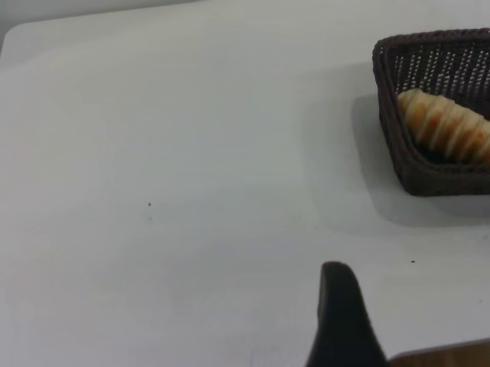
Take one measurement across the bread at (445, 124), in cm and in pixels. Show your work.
Real size ≈ 5.5 cm
Edges: (433, 150), (456, 104)
Size in the image = √((456 - 433)² + (150 - 104)²) = 51 px
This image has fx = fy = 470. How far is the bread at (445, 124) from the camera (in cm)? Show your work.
Distance from the camera = focal length × real size / size in the image = 470 × 5.5 / 51 = 50.7 cm
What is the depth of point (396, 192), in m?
0.546
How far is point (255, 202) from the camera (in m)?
0.547
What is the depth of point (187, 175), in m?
0.570
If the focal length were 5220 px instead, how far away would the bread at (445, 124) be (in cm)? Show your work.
Distance from the camera = focal length × real size / size in the image = 5220 × 5.5 / 51 = 562.9 cm
